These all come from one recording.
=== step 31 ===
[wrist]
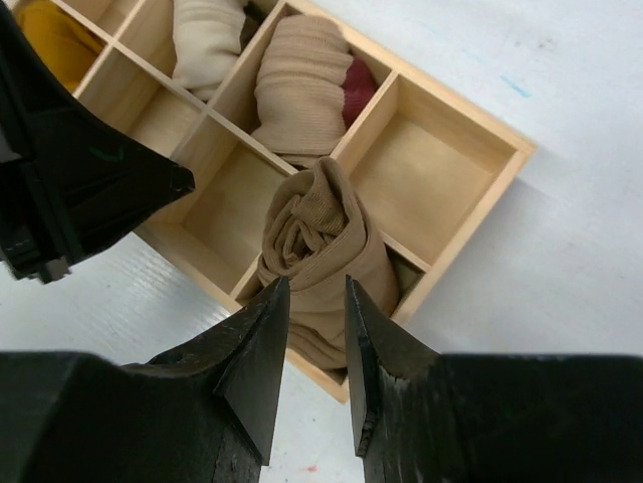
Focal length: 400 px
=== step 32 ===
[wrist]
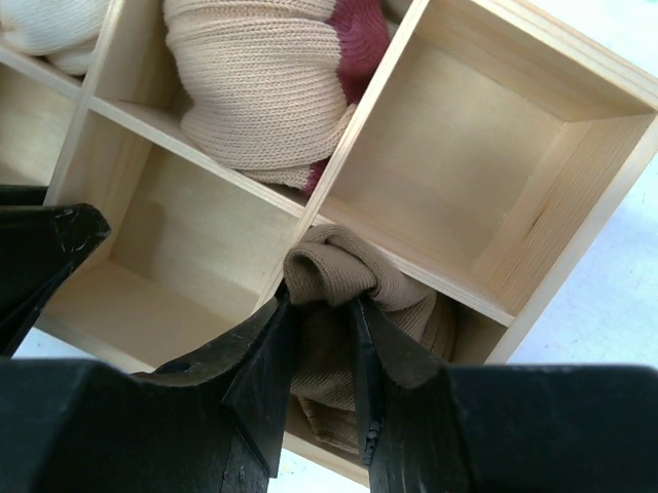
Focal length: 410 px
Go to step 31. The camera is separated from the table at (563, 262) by 23.5 centimeters.
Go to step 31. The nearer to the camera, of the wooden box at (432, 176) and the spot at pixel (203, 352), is the spot at pixel (203, 352).
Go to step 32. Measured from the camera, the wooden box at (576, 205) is 12.4 centimeters away.
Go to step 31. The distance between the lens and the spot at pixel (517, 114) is 24.5 centimeters.
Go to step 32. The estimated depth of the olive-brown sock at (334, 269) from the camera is 11.4 centimeters.
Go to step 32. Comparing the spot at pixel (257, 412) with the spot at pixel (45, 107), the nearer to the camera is the spot at pixel (257, 412).
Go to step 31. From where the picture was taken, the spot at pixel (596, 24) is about 24.2 centimeters away.
